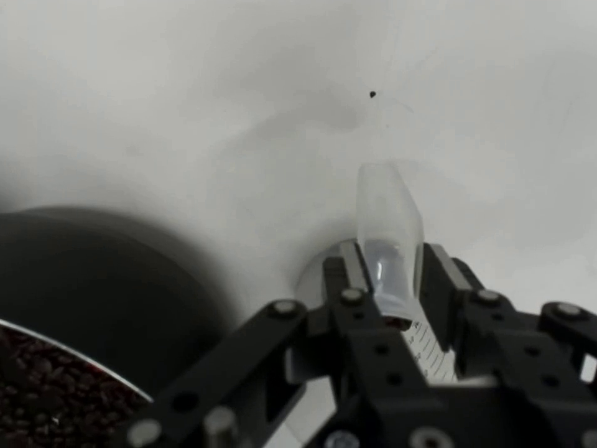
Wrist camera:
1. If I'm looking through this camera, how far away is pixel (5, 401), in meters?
In this image, the depth of pixel (5, 401) is roughly 0.321 m.
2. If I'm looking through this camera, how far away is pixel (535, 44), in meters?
In this image, the depth of pixel (535, 44) is roughly 0.208 m.
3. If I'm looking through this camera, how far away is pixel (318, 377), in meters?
In this image, the depth of pixel (318, 377) is roughly 0.121 m.
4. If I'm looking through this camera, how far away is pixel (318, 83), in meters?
In this image, the depth of pixel (318, 83) is roughly 0.222 m.
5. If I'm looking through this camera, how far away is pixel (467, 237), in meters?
In this image, the depth of pixel (467, 237) is roughly 0.254 m.
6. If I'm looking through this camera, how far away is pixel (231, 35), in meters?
In this image, the depth of pixel (231, 35) is roughly 0.215 m.
